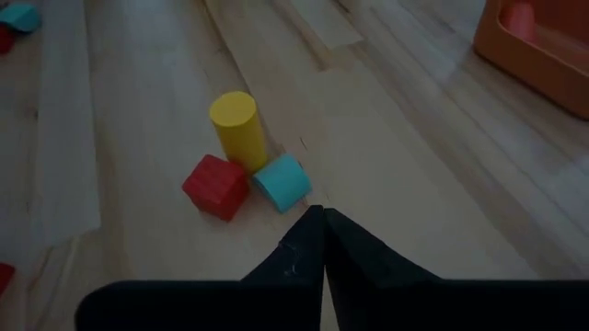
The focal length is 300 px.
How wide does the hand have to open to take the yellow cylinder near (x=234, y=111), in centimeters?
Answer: 2.8 cm
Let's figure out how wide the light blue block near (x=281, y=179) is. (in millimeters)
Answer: 32 mm
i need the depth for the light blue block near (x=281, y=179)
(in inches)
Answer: 8.2 in
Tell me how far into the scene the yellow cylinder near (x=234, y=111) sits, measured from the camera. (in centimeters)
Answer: 18.6 cm
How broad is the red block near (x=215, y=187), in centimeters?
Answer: 3.9 cm
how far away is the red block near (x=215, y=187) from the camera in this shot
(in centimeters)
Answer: 19.2 cm
